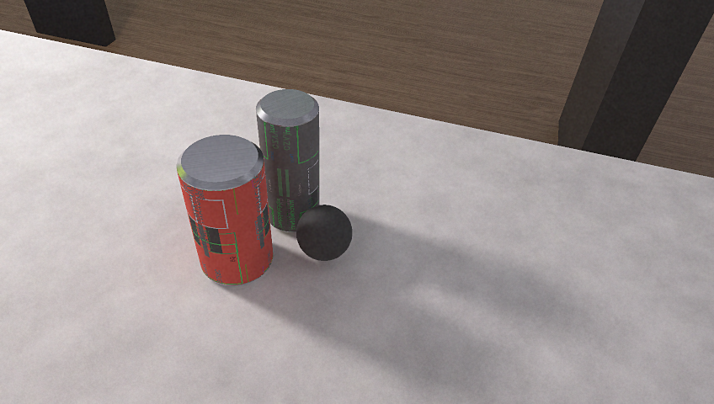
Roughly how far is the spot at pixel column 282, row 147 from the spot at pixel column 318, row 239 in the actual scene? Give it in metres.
0.09 meters
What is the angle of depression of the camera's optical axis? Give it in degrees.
44 degrees
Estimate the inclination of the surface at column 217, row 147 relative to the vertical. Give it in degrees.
90 degrees
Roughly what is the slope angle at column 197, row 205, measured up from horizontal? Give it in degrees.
90 degrees
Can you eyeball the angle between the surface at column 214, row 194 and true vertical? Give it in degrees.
2 degrees
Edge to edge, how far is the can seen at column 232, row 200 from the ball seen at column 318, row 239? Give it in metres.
0.02 meters
